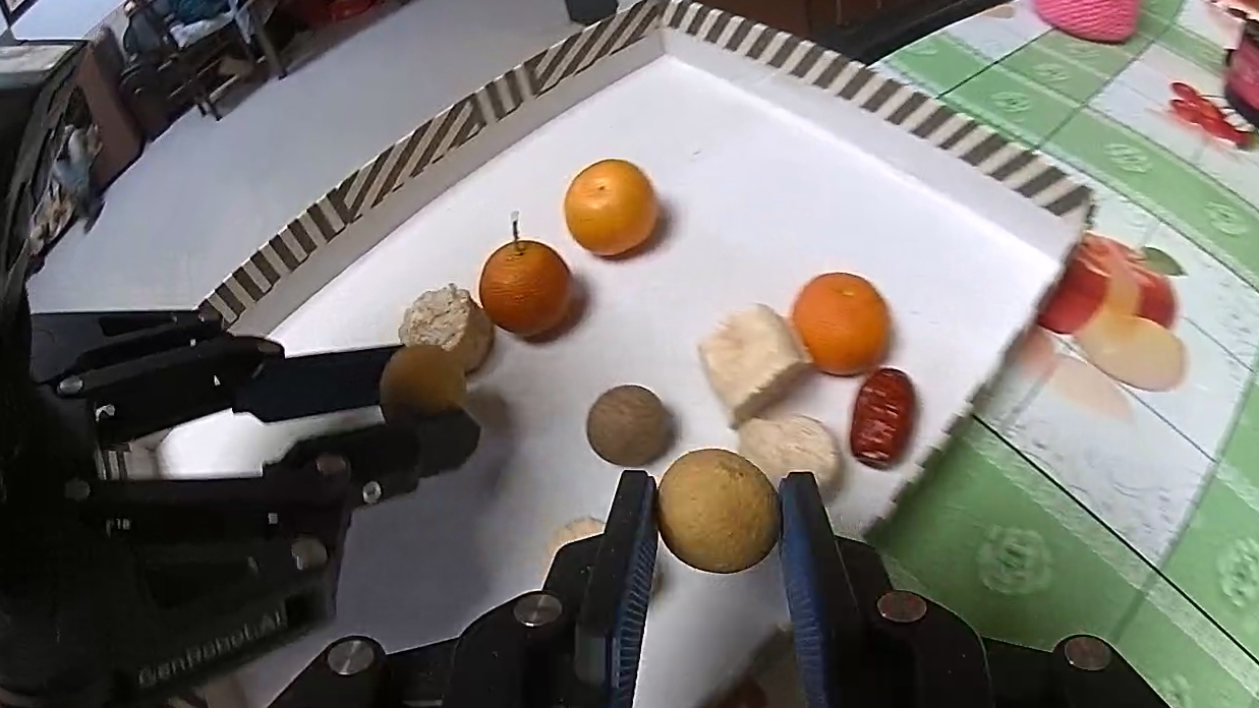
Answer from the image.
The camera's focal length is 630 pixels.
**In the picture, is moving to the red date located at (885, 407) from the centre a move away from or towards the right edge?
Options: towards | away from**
towards

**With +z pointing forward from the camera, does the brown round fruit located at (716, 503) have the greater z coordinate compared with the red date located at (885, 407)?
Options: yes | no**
no

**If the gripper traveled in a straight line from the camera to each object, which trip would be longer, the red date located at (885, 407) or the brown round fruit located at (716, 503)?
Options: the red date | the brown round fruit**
the red date

